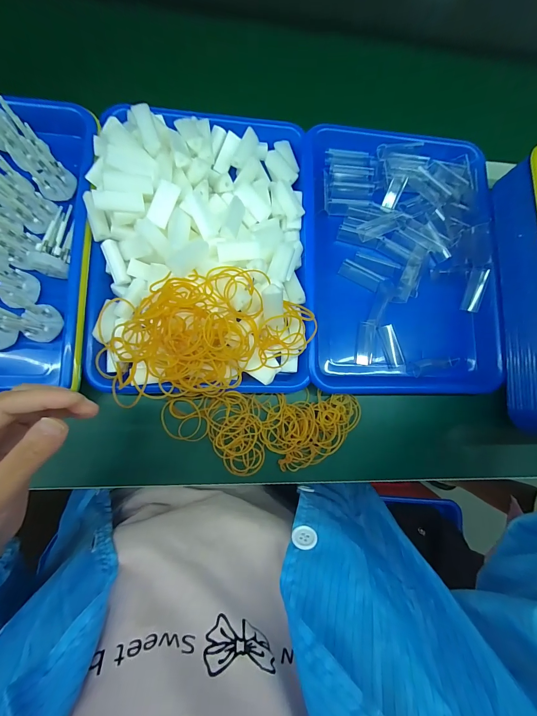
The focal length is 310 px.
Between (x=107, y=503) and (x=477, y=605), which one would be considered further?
(x=107, y=503)

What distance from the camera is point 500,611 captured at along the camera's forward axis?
0.646ft

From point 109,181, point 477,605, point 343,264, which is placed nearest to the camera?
point 477,605

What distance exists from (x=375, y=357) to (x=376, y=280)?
0.097 m

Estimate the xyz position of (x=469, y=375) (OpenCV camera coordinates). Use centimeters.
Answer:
(24.7, 2.2, 37.5)

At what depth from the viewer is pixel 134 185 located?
31.4 centimetres

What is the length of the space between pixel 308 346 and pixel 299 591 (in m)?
0.221

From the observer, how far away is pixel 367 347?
37.8cm

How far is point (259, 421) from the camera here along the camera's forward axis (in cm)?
35.2

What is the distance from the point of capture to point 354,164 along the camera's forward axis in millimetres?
394

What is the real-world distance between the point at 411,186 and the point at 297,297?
224mm

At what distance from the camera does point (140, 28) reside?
49.6 centimetres

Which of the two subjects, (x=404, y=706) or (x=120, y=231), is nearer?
(x=404, y=706)

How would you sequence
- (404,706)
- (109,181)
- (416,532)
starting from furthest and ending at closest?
(416,532)
(109,181)
(404,706)

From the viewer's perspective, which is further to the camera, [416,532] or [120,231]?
[416,532]

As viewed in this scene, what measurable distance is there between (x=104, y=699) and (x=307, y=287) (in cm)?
35.2

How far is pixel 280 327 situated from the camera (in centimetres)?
34.1

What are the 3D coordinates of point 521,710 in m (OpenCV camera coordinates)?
(0.130, 0.181, 0.157)

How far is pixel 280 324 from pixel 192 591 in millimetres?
246

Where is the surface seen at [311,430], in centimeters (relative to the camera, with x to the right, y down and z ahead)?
(4.9, 8.3, 34.9)

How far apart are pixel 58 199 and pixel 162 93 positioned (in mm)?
390

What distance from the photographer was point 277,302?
0.305 meters

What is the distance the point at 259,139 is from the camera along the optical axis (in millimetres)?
379
